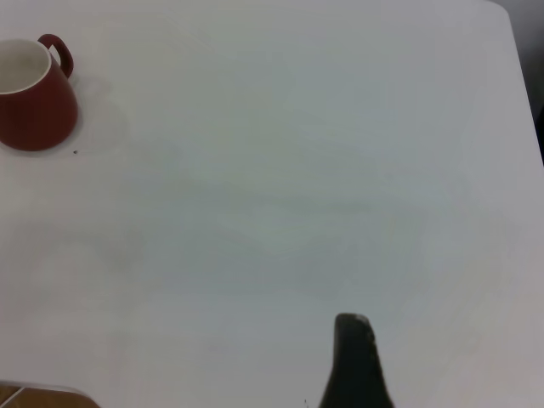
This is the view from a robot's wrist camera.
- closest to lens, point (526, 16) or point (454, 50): point (454, 50)
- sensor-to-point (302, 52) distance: 65.1cm
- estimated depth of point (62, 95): 52.3cm
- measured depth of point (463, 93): 62.5cm
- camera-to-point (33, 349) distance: 45.9cm
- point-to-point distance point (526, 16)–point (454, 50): 20.1cm
